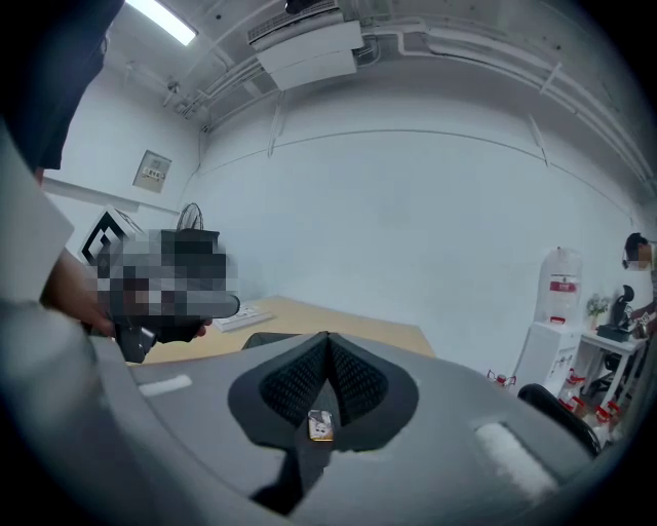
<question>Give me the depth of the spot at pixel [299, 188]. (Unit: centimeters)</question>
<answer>113.2 centimeters.</answer>
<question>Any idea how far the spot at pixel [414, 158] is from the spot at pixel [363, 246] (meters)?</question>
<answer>0.695 meters.</answer>
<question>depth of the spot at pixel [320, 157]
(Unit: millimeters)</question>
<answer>1089 millimeters.</answer>
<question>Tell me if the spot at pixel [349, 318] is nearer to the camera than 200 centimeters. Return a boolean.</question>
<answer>True</answer>
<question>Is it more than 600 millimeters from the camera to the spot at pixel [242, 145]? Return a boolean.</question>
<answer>True</answer>
